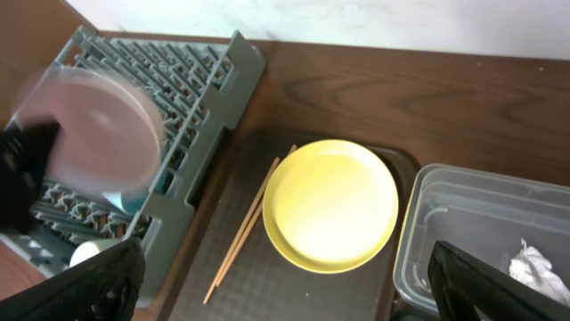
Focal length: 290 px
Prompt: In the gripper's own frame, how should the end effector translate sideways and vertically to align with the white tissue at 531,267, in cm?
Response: 25.5 cm right, 15.2 cm down

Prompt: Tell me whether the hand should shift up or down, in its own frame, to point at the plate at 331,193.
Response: down

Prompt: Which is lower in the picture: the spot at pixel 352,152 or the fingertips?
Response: the fingertips

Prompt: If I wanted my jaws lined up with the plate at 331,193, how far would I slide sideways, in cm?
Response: 6.9 cm right

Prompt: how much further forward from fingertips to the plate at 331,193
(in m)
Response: 0.287 m

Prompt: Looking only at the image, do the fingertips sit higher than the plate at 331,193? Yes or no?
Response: no

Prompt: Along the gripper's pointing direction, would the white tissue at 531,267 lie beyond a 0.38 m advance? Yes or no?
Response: no

